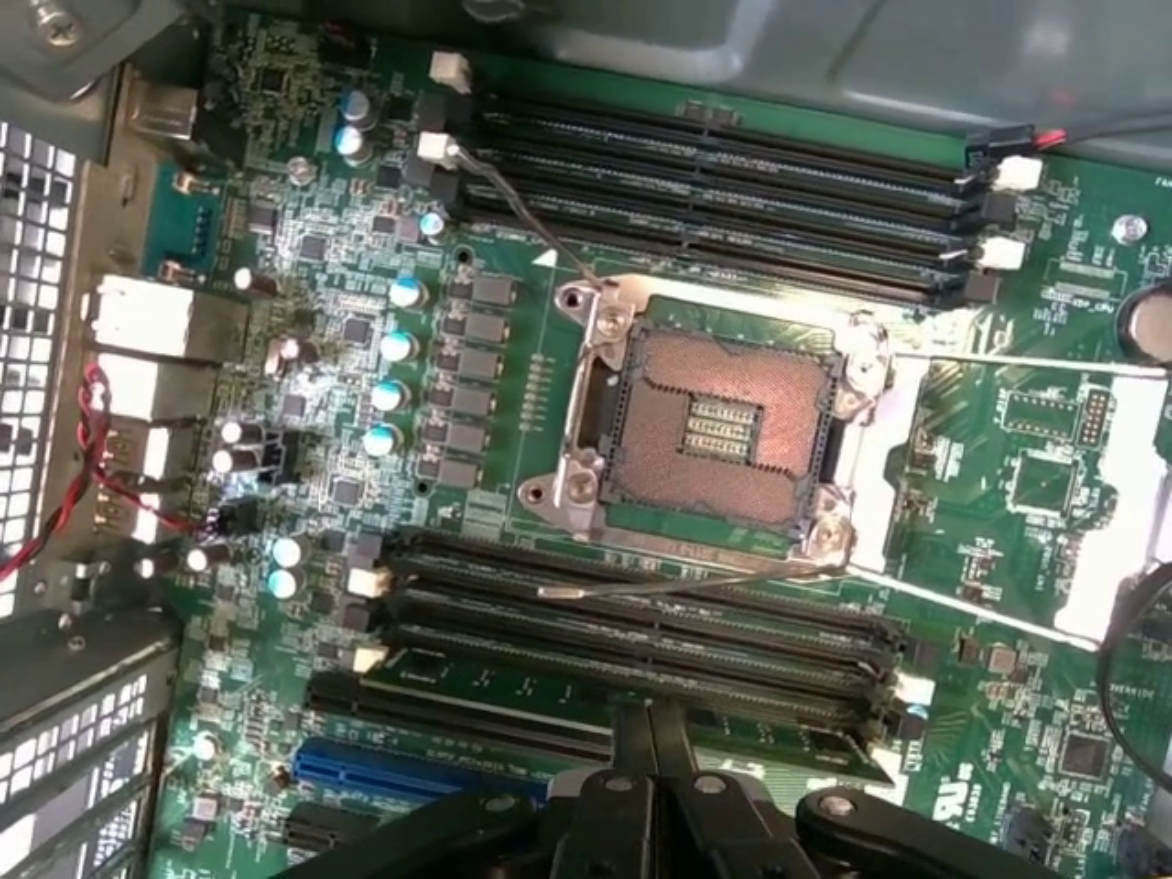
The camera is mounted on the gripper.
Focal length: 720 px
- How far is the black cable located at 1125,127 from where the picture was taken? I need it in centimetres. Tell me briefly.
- 17.9 cm or so.
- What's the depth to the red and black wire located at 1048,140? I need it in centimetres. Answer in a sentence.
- It's about 18.3 cm away.
